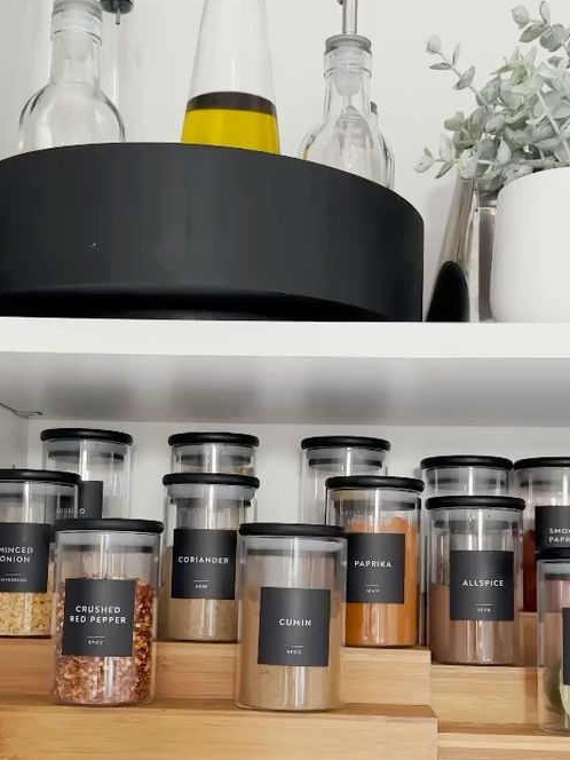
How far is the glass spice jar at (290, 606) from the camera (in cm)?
81.7
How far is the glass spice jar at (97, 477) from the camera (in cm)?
102.5
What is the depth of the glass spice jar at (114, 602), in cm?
82.4
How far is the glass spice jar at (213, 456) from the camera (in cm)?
100.0
